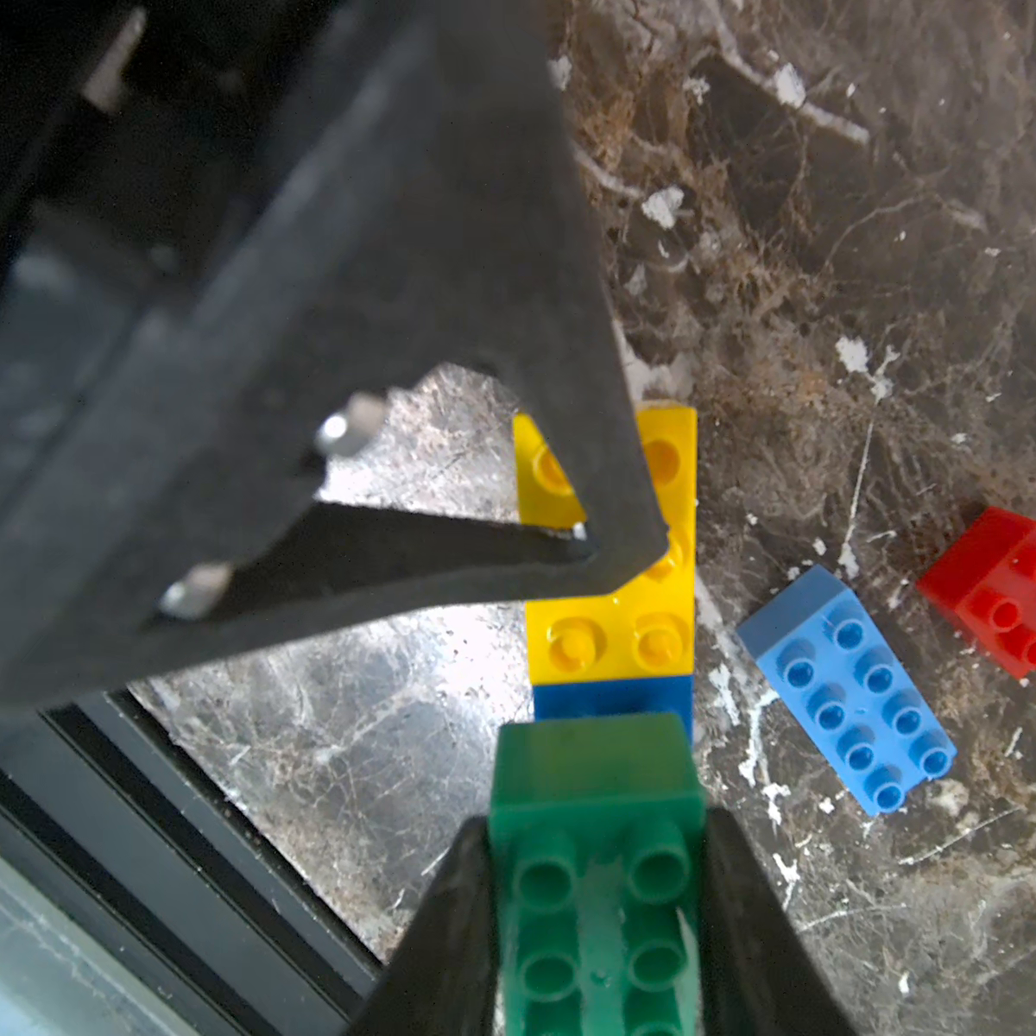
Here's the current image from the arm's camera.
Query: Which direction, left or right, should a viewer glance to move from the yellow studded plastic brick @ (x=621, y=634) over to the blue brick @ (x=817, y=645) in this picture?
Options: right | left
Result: right
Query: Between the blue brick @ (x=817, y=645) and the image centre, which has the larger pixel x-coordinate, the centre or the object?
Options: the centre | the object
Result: the object
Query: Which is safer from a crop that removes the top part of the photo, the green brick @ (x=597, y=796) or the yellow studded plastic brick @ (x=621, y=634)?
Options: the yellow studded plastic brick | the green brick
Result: the green brick
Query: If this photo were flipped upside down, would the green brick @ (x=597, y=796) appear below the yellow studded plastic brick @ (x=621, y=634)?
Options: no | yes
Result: no
